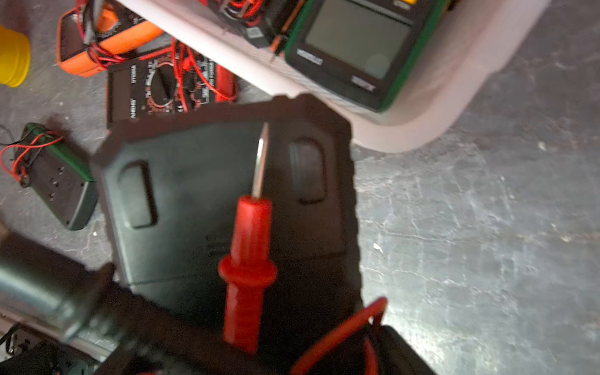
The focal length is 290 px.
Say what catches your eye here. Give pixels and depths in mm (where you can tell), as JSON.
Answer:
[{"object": "black multimeter", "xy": [227, 197]}, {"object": "dark green multimeter", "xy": [59, 179], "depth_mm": 369}, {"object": "white basket", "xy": [477, 77], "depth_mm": 158}]

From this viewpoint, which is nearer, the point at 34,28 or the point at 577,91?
the point at 577,91

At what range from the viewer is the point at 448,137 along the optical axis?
25.9cm

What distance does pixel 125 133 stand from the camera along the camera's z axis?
0.063m

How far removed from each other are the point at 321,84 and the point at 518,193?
17.0 centimetres

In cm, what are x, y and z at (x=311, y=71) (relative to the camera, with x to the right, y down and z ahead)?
(0.7, -7.8, 21.0)

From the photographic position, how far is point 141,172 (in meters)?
0.062

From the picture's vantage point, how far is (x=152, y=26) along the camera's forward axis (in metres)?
0.319

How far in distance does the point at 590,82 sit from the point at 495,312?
0.555 feet

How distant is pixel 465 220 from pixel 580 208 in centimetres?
6.9

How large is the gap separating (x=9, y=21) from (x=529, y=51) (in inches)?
30.70

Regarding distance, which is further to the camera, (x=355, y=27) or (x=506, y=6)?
(x=355, y=27)

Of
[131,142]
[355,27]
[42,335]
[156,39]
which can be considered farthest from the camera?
[42,335]

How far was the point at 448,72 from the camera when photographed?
0.571ft

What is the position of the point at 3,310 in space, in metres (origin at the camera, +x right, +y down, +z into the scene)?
(-0.550, 0.214, 0.463)

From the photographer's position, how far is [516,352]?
246 millimetres

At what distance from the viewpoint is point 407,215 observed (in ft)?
0.880

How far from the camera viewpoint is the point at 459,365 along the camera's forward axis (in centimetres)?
25.7
